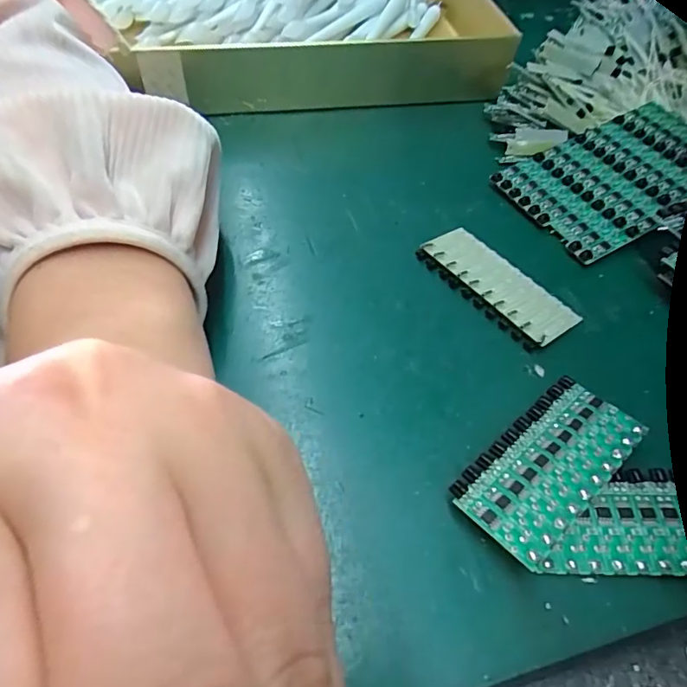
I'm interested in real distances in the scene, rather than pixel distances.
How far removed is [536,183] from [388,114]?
0.121 metres

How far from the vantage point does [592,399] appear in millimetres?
202

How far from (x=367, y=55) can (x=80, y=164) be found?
0.745 ft

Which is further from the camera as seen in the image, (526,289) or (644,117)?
(644,117)

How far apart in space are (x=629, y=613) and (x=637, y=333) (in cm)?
12.7

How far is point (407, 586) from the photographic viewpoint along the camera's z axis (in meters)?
0.165

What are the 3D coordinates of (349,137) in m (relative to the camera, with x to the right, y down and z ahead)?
(0.004, -0.138, 0.328)

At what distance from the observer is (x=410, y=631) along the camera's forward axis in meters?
0.157

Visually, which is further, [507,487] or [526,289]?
[526,289]

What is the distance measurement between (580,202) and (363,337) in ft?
0.511

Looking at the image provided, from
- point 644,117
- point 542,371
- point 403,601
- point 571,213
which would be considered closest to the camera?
point 403,601

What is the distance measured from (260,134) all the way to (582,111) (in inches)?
8.21

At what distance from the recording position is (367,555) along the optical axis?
171mm

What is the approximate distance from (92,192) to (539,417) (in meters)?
0.182

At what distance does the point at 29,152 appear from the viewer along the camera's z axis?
0.163 meters

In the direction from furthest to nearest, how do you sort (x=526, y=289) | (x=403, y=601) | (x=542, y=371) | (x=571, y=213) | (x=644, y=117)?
(x=644, y=117) > (x=571, y=213) > (x=526, y=289) > (x=542, y=371) > (x=403, y=601)

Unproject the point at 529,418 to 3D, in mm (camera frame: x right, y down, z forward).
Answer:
(74, 30, 196)

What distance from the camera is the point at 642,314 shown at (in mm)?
240

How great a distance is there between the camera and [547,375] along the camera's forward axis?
0.712 ft

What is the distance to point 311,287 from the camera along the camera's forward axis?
0.244 meters

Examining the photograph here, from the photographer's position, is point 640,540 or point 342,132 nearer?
point 640,540

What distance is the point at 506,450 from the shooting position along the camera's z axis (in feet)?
0.608

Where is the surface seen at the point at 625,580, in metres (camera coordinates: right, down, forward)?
(0.095, 0.080, 0.166)
